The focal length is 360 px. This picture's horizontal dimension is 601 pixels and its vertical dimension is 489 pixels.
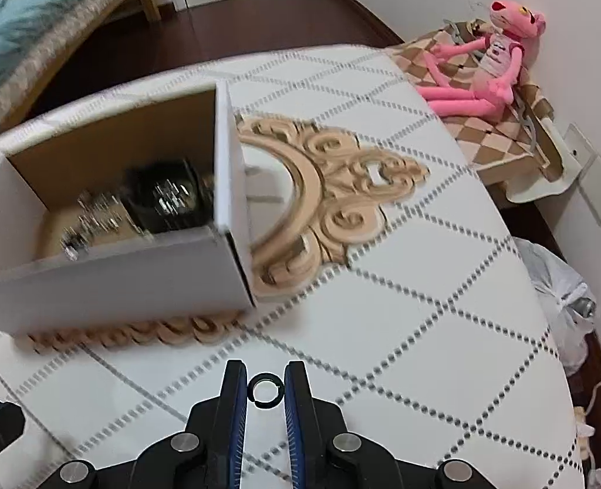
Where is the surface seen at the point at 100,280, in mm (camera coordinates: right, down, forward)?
(-91, 15, 146)

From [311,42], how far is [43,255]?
57.42 inches

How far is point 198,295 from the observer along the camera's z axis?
170 millimetres

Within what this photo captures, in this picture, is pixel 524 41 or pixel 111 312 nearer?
pixel 111 312

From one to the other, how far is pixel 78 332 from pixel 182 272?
9.9 cm

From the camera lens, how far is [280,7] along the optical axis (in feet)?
5.621

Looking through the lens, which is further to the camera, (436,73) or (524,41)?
(436,73)

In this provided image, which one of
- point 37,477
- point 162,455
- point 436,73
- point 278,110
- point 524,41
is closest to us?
point 162,455

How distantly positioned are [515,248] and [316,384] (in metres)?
0.153

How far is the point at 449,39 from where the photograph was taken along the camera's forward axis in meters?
0.738

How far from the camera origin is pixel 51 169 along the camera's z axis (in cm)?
22.0

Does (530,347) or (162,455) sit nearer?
(162,455)

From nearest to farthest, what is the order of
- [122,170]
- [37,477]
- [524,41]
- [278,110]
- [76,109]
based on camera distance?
[37,477]
[122,170]
[278,110]
[76,109]
[524,41]

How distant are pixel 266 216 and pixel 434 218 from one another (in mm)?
107

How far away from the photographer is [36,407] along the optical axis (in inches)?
6.20

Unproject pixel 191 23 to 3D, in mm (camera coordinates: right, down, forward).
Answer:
(-566, -1256, 1688)

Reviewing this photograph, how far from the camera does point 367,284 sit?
19.7 cm

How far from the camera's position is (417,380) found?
16.4 cm

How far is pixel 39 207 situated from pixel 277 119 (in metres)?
0.211

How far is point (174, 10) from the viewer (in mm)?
1888

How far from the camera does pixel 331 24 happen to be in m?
1.496

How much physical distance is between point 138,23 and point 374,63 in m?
2.253

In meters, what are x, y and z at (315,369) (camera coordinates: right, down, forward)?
(0.008, 0.061, 0.170)
